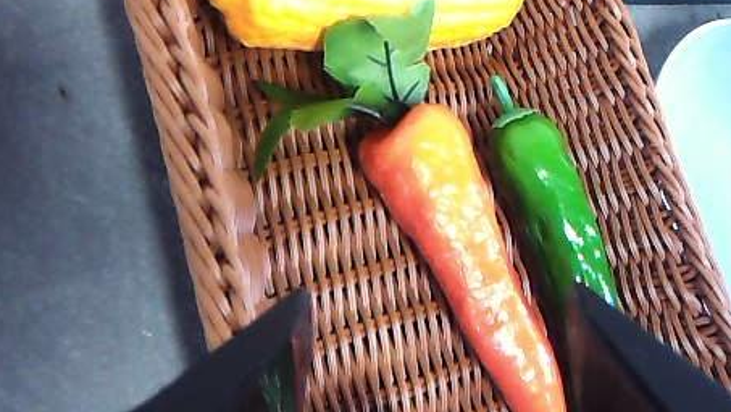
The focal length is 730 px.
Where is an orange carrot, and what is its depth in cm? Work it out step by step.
Position in the image: (420, 162)
Edges: (398, 123), (563, 392)
Size in the image = √((563 - 398)² + (392 - 123)²) = 316 px
True size ≈ 12.4 cm
Depth = focal length × true size / size in the image = 730 × 12.4 / 316 = 28.6 cm
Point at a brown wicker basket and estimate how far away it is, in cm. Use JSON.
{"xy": [309, 227], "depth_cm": 27.2}
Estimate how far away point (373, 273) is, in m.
0.28
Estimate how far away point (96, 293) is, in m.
0.24
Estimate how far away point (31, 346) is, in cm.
22.7
